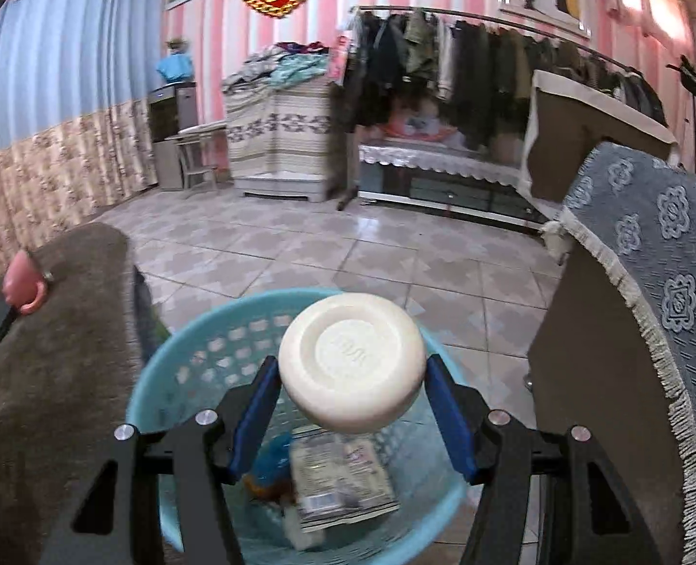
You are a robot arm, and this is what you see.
By what amount is the point at x=401, y=108 deeper than the point at x=103, y=278? (in metres) Return JSON.
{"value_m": 1.48}
By what amount is the point at x=536, y=263 deeper than the point at x=534, y=363? (in metres) Return JSON.
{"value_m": 0.66}
By what amount is the point at x=401, y=206 deeper than the point at x=346, y=464? (in metres) Return JSON.
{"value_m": 1.63}
From this vantage point, how far off is the point at x=103, y=332? (in metres) Return JSON.
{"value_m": 0.22}
What's the spatial distance between the point at x=536, y=263 and the point at x=103, y=332? (in metres) Return JSON.
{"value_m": 1.69}
how far between the point at x=401, y=206 and the point at x=346, y=464
(in metres) Return JSON.
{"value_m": 1.81}
